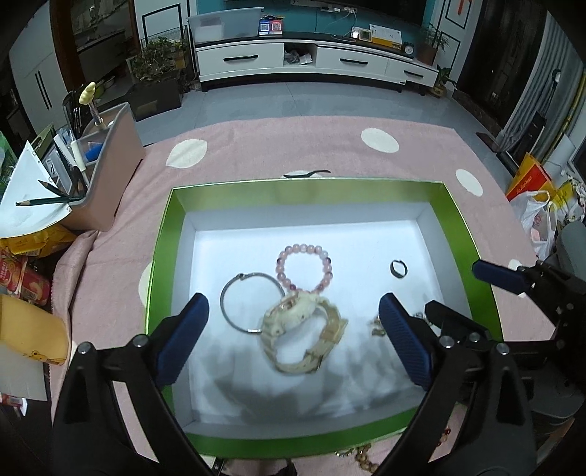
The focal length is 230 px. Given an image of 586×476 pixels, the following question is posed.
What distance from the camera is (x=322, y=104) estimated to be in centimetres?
127.6

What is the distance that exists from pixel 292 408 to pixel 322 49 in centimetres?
179.6

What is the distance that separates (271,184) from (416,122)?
409mm

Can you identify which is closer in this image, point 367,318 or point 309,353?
point 309,353

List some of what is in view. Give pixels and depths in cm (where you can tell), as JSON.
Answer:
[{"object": "green box", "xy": [161, 256], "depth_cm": 15.0}, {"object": "pink bead bracelet", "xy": [306, 267]}, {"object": "dark hair clip", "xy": [306, 174]}, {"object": "cream watch", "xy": [304, 330], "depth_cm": 18.9}, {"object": "pink organizer", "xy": [110, 172], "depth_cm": 22.0}, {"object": "dark ring", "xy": [398, 269]}]

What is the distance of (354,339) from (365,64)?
6.140 feet

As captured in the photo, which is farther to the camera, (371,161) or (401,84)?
(401,84)

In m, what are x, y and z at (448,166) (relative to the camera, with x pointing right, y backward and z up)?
(0.293, -0.339, 0.124)

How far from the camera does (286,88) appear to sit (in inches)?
54.15

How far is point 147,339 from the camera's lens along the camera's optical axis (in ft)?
0.22

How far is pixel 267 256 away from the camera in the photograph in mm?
225

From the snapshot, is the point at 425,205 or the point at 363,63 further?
the point at 363,63

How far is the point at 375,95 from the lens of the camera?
1454mm

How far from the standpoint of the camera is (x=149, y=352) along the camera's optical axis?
0.06 metres

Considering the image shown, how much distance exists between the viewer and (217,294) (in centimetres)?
20.1

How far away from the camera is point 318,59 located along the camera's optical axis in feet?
4.16

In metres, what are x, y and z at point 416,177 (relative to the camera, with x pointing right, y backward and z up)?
(0.196, -0.309, 0.087)
